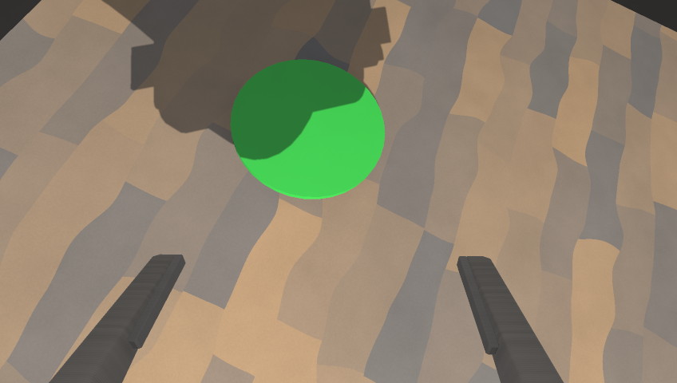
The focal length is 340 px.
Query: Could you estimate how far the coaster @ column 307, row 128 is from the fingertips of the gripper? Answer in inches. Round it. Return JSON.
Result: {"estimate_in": 4}
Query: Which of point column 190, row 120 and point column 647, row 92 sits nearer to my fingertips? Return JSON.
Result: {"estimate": "point column 190, row 120"}
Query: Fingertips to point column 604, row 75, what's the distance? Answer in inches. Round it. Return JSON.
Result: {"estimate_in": 11}
